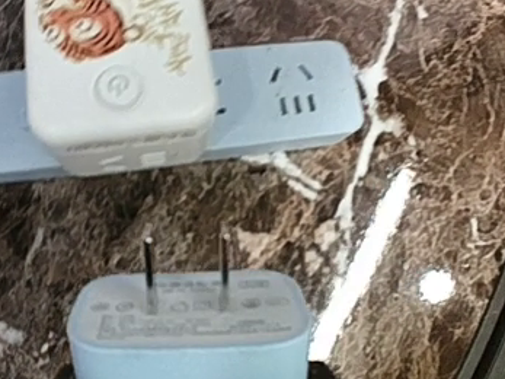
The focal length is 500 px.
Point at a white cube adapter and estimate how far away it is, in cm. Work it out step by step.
Position in the image: (121, 92)
Endpoints: (27, 80), (210, 58)
Size in the image = √((210 − 27)² + (80 − 58)²) = 184 px
Real size ≈ 5.5 cm
Distance from the camera = focal length × real size ÷ size in the image = 500 × 5.5 ÷ 184 = 14.9 cm
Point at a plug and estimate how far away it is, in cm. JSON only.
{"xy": [189, 362], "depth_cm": 7.3}
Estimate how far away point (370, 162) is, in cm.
23.1
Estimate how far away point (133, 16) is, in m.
0.15
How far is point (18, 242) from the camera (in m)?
0.21
